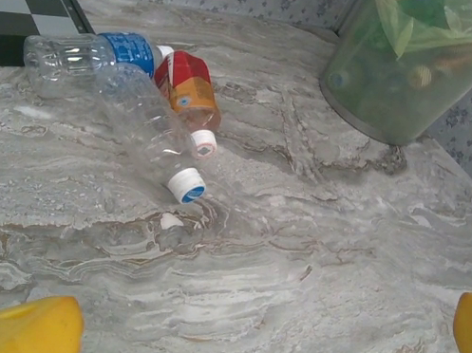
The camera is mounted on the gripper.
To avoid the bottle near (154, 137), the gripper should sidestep right.
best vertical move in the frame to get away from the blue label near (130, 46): down
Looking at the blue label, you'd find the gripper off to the right in this shot.
